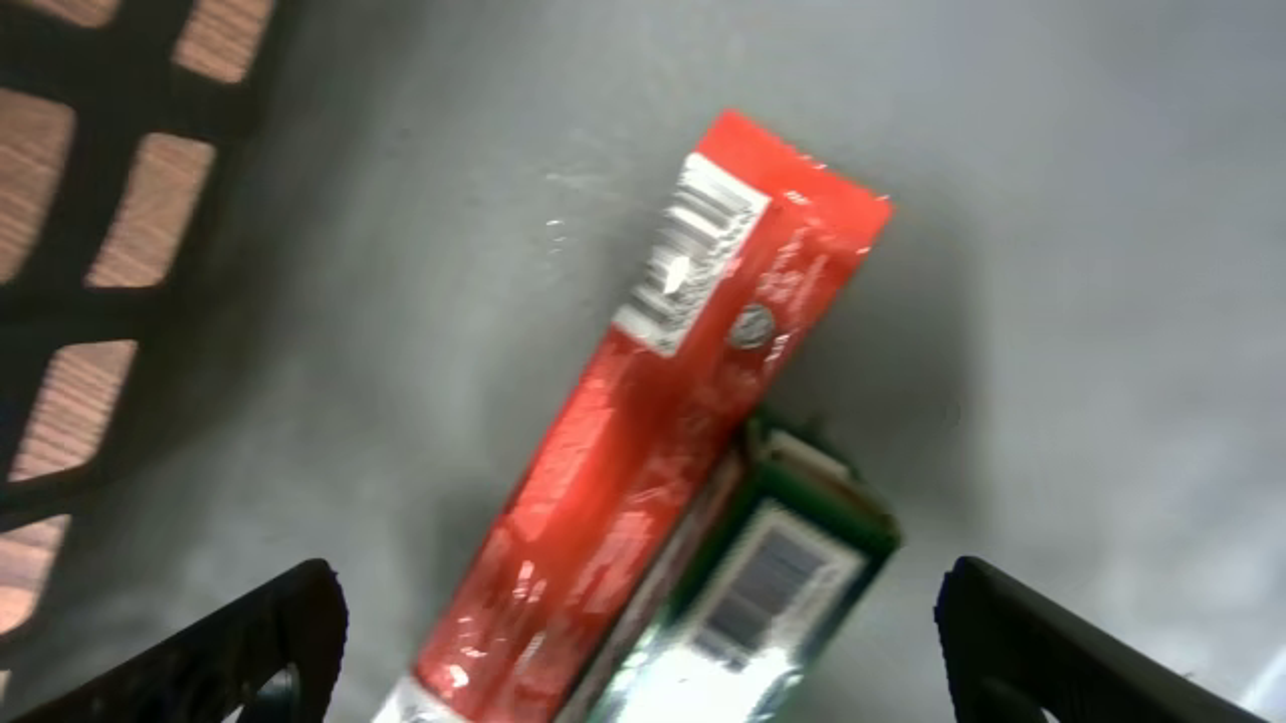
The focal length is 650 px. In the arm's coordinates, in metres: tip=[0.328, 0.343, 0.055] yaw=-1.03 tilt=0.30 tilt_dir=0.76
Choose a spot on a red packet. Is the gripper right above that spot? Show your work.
Red packet: at (770, 223)
Where the gripper would land: (649, 514)
Offset right in the image ≈ 0.020 m
Offset up in the image ≈ 0.055 m
Image right, in the arm's axes = (cos(yaw), sin(yaw)) = (cos(-1.03), sin(-1.03)) = (0.515, -0.857)
Image up, in the arm's axes = (-sin(yaw), cos(yaw)) = (0.857, 0.515)
Move = offset right · image right + offset up · image up = 0.020 · (0.515, -0.857) + 0.055 · (0.857, 0.515) = (0.057, 0.011) m
New position = tip + move = (0.328, 0.343) + (0.057, 0.011) = (0.385, 0.354) m
Length of the move = √(0.057² + 0.011²) = 0.058 m
Lined up (within 0.02 m)? 0.058 ≥ 0.02, so no
